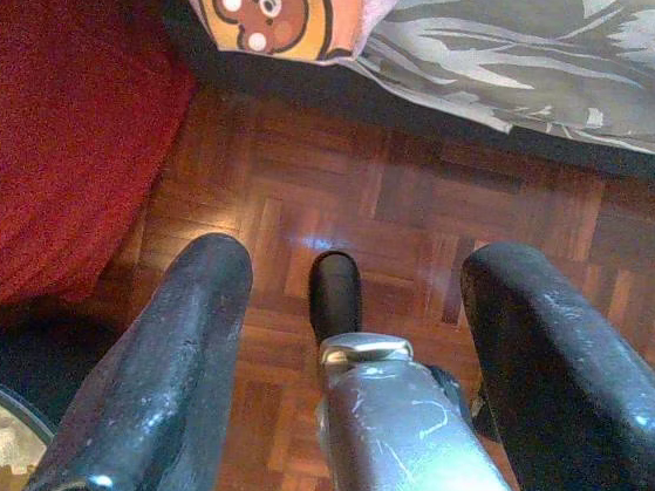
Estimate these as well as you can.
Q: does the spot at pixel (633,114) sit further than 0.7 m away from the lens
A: nope
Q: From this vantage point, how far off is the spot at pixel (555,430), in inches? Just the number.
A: 2.6
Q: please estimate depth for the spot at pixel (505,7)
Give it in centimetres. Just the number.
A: 27.9
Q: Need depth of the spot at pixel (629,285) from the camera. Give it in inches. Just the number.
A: 27.5
